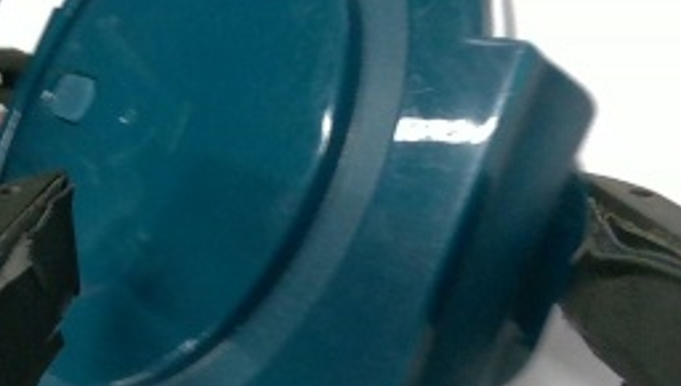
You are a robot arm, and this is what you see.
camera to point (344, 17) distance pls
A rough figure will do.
about 4 inches
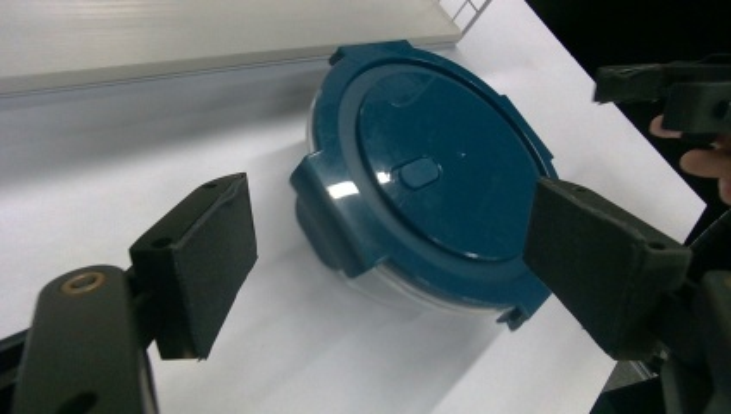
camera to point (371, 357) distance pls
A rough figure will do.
about 7 inches
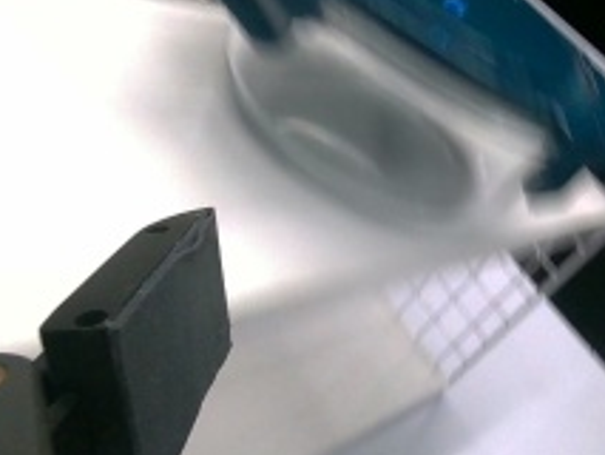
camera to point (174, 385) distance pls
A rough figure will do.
about 4 inches
